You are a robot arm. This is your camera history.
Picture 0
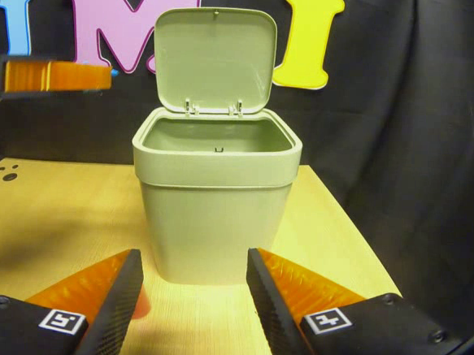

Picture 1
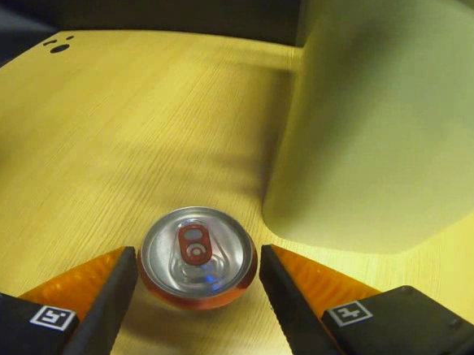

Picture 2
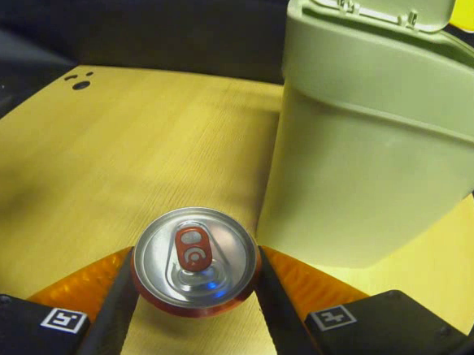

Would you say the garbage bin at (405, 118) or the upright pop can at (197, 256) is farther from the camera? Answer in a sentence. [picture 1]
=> Measured from the camera, the farther of the garbage bin at (405, 118) and the upright pop can at (197, 256) is the upright pop can.
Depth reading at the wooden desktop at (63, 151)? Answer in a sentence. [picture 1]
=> The camera sees the wooden desktop at (63, 151) at a depth of 281 millimetres.
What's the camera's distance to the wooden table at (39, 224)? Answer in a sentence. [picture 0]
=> The wooden table at (39, 224) appears at a camera distance of 475 millimetres.
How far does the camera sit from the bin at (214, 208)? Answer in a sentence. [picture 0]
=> The range from the camera to the bin at (214, 208) is 305 millimetres.
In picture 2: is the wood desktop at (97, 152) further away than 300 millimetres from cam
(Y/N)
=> Y
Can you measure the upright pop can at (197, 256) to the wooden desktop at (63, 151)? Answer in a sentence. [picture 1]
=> The distance from the upright pop can at (197, 256) to the wooden desktop at (63, 151) is 265 millimetres.
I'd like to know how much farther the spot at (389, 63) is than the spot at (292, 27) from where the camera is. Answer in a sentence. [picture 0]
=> Measured from the camera, the spot at (389, 63) sits behind the spot at (292, 27) by 83 millimetres.
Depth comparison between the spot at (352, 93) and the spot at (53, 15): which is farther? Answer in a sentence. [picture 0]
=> Looking at the spot at (352, 93) and the spot at (53, 15), the one further back is the spot at (352, 93).
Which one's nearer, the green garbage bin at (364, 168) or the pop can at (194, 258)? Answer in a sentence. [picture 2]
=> Of the pop can at (194, 258) and the green garbage bin at (364, 168), the one nearer the lens is the pop can.
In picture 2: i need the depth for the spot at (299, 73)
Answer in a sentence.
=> Measured from the camera, the spot at (299, 73) is 140 millimetres away.
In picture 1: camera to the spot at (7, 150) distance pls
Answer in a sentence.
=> The range from the camera to the spot at (7, 150) is 269 millimetres.
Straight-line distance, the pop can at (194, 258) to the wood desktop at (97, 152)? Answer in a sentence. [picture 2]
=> The distance separating the pop can at (194, 258) and the wood desktop at (97, 152) is roughly 397 millimetres.
